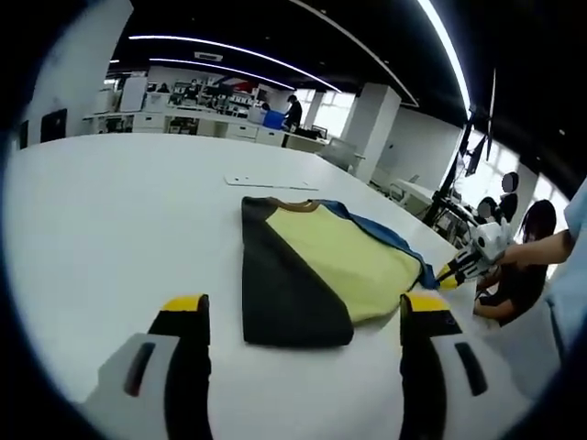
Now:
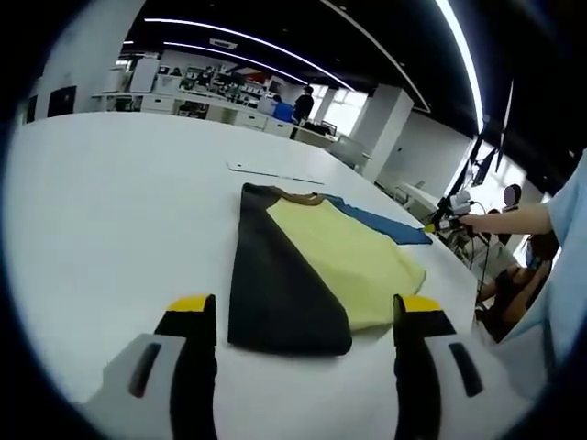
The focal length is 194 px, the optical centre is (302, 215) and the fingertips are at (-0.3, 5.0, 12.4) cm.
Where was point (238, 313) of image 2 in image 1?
[250, 314]
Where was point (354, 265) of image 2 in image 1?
[352, 265]
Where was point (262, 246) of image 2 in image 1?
[266, 252]
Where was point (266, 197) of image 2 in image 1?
[265, 208]
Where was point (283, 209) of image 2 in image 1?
[282, 218]
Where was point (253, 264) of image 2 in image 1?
[258, 269]
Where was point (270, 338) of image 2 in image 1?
[279, 334]
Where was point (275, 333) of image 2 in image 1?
[283, 329]
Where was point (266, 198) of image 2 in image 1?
[265, 209]
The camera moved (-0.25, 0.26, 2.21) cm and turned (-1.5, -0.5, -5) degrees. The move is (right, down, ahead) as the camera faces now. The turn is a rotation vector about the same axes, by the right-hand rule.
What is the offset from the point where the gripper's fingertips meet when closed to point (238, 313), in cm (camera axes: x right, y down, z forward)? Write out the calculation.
In image 1: (250, 314)
Lens distortion: large, but it has little effect on this depth
Corrected for the turn = (250, 314) rotated by (1.5, 0.5, 5) degrees = (244, 303)
Parallax in y = 303 - 313 = -10 px
Pixels from centre = 303 - 215 = 88 px
Depth = (focal length * move down - pixels from centre * move ahead) / parallax = (194 * 0.26 - 88 * 2.21) / (-10) = (50.44 - 194.48) / (-10) = -144.04 / (-10) = 14.4 cm
Right of the camera ≈ -5.5 cm
Down from the camera ≈ 8.4 cm
Offset = (right, down, depth) - fingertips = (-5.5, 8.4, 14.4) - (-0.3, 5.0, 12.4) = (-5.2, 3.4, 2.0) cm
Would closing now pinch that exact spot? no
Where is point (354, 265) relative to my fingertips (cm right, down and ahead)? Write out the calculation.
In image 1: (352, 265)
Lens distortion: small
Corrected for the turn = (352, 265) rotated by (1.5, 0.5, 5) degrees = (349, 264)
Parallax in x = 349 - 354 = -5 px, too small to triangulate
Depth by eye ≈ 27.1 cm
Right of the camera ≈ 7.6 cm
Down from the camera ≈ 7.4 cm
Offset = (right, down, depth) - fingertips = (7.6, 7.4, 27.1) - (-0.3, 5.0, 12.4) = (7.9, 2.4, 14.7) cm
Would closing now pinch that exact spot? no
